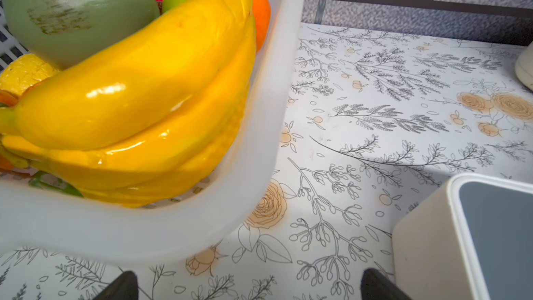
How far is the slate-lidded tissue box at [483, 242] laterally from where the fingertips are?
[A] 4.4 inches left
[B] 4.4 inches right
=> [B] 4.4 inches right
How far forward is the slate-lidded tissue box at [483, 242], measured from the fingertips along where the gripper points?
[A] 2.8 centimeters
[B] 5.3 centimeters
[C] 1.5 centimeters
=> [C] 1.5 centimeters
